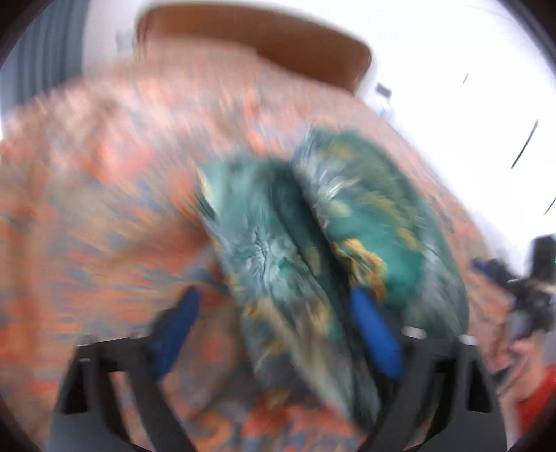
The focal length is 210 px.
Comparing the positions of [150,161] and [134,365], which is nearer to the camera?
[134,365]

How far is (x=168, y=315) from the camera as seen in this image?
0.229 ft

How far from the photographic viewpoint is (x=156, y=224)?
0.132 metres

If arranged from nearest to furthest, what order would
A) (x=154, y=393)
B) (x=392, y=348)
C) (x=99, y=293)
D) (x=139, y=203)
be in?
1. (x=154, y=393)
2. (x=392, y=348)
3. (x=99, y=293)
4. (x=139, y=203)

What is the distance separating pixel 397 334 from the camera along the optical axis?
0.063 m

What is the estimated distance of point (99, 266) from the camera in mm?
98

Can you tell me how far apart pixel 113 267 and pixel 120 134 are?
0.163 metres

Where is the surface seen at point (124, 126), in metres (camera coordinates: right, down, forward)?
(-0.177, -0.122, 0.184)

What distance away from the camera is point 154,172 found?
15.8 cm

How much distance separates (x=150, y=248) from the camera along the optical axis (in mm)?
121

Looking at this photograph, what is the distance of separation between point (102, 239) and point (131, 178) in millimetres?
63

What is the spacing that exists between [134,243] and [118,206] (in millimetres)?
39

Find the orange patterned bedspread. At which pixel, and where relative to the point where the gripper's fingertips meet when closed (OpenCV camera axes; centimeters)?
(104, 191), offset (-13.7, -6.6, 0.1)

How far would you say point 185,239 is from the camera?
0.134m

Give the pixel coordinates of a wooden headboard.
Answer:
(264,38)

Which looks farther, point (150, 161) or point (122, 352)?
point (150, 161)

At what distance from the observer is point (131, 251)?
0.374 ft

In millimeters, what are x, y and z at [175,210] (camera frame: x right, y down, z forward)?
(-72, -14, 143)
